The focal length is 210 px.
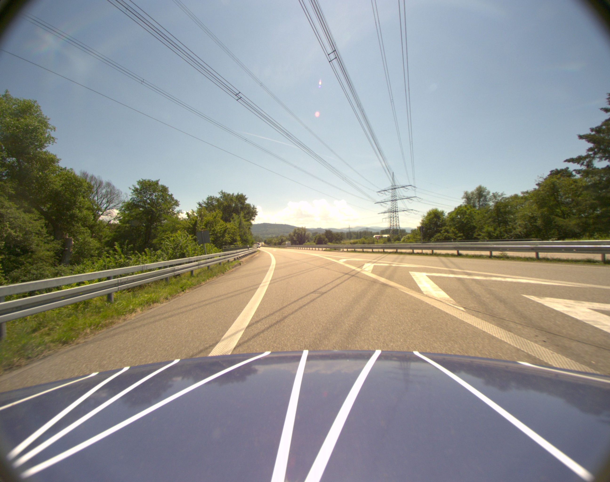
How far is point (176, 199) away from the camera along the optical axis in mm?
42719

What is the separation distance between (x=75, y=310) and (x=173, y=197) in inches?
1760

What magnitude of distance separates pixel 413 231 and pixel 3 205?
75795 millimetres

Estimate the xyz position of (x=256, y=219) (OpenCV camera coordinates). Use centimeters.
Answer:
(-1333, -623, 5700)

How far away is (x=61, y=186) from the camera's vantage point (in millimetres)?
31367

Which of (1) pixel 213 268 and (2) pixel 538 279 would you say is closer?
(2) pixel 538 279

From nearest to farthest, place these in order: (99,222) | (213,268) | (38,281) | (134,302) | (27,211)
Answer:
1. (134,302)
2. (213,268)
3. (38,281)
4. (27,211)
5. (99,222)

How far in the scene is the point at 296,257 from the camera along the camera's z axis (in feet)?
75.6

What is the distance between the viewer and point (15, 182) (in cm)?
2938

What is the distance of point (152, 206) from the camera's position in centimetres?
4203

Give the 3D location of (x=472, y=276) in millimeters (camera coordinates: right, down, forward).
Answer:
(6049, 1217, 7793)

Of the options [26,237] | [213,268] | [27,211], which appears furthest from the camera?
[27,211]

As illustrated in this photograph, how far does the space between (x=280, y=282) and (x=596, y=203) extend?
38903mm

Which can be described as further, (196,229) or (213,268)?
(196,229)

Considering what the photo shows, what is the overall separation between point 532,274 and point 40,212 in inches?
2091

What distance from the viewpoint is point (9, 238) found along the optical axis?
2587cm

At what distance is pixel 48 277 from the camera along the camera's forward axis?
25376mm

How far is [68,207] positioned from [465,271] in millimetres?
48464

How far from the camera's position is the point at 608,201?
2476cm

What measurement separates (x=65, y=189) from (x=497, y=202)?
244 feet

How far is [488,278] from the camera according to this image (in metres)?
7.26

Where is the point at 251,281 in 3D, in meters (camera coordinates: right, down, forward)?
(-2.51, 1.73, 9.77)

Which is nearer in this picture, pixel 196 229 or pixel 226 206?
pixel 196 229
